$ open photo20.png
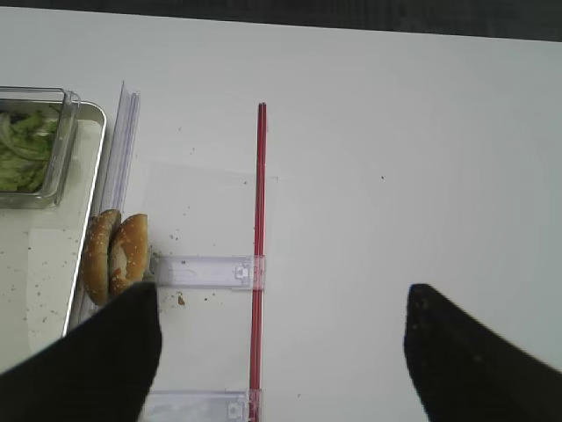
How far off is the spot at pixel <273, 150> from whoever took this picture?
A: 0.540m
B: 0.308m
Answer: A
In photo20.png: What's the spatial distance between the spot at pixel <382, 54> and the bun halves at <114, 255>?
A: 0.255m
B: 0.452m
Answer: B
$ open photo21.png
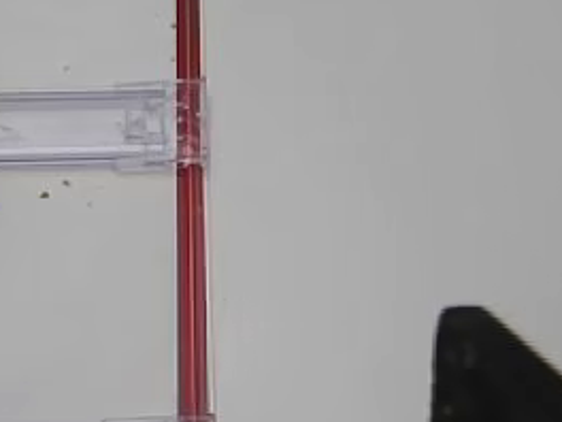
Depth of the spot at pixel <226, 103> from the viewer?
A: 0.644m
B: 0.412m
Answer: B
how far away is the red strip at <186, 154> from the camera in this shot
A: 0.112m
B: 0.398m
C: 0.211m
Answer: B
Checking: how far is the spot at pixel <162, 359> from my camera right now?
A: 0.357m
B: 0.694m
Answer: A
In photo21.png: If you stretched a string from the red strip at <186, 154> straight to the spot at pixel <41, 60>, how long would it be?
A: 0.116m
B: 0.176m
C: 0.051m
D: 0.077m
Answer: D
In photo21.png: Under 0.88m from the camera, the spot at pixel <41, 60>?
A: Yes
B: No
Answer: A
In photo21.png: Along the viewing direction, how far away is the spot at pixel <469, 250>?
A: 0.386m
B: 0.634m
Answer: A
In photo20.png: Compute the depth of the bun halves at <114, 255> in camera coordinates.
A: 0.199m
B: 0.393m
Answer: B
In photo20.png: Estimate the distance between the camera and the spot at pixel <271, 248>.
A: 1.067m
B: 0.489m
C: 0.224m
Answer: B
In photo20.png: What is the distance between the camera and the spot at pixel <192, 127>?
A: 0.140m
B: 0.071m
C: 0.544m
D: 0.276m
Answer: C
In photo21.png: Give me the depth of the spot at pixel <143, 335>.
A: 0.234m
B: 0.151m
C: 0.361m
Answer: C
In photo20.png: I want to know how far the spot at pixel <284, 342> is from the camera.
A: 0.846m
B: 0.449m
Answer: B
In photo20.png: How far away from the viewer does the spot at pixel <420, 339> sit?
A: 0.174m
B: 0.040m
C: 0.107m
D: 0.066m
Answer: C
